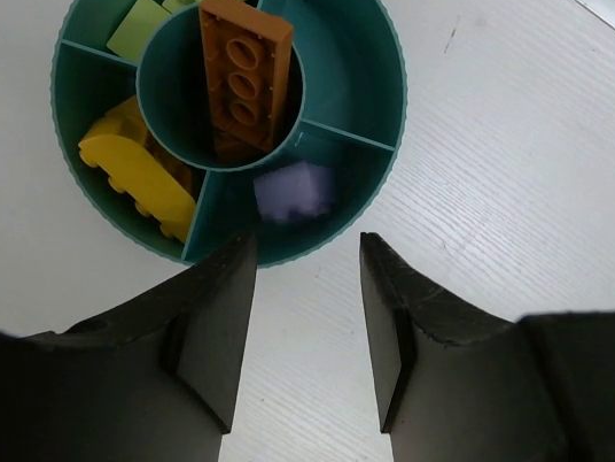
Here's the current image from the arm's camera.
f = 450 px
- Actual length of the purple lego, please.
- 39 mm
- whats closer to the camera the purple lego or the orange-brown brick located at column 246, row 41
- The orange-brown brick
- Hey, how wide's the purple lego?
- 27 mm
